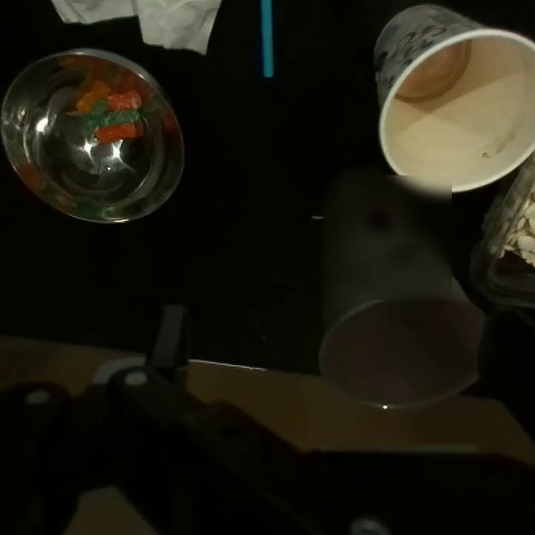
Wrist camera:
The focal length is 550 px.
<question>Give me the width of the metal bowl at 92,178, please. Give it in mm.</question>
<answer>116 millimeters wide.</answer>
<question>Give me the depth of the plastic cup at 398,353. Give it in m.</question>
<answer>0.310 meters.</answer>
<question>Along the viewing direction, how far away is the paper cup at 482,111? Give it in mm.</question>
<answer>The depth is 343 millimeters.</answer>
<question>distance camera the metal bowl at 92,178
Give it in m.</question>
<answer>Estimated at 0.394 meters.</answer>
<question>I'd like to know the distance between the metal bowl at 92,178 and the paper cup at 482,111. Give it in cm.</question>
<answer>Looks like 26.5 centimeters.</answer>
